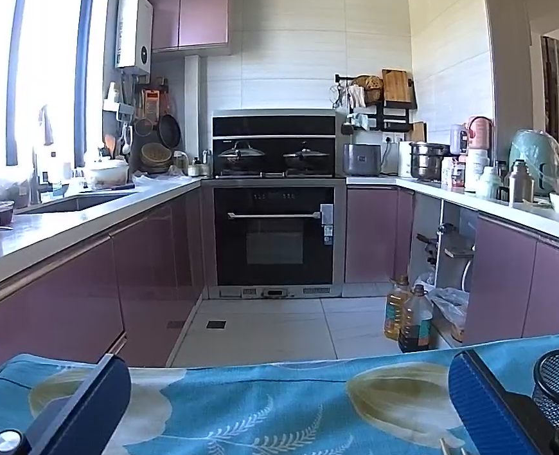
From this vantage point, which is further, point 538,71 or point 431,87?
point 538,71

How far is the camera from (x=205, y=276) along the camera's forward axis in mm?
2516

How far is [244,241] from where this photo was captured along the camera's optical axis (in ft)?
8.147

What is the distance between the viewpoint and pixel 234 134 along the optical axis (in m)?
2.763

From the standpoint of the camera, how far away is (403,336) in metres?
1.831

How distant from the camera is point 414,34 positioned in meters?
2.677

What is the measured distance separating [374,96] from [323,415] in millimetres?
2817

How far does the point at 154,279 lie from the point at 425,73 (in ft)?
7.535

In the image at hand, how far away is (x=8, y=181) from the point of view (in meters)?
1.175

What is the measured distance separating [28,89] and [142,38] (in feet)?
3.326

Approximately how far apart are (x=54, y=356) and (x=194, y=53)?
250.4cm

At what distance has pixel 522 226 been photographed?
106.2 centimetres

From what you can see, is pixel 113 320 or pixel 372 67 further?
pixel 372 67

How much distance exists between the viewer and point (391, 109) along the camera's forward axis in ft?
9.306

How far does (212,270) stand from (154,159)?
89.8 cm

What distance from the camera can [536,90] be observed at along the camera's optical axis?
287.7 cm

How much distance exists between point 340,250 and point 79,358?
1896 mm

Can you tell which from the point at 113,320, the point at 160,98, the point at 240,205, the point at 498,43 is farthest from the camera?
the point at 160,98

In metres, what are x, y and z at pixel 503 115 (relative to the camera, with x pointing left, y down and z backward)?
(-1.104, -0.566, -1.685)

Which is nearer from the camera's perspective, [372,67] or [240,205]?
[240,205]

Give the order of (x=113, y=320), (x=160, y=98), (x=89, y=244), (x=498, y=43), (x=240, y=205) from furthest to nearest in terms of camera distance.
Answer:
(x=160, y=98) > (x=240, y=205) > (x=498, y=43) > (x=113, y=320) > (x=89, y=244)

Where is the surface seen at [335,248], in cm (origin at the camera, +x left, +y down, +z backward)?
(-35.2, 12.9, -249.4)

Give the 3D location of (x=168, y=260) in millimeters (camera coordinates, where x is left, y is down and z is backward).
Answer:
(503, 145, -1737)
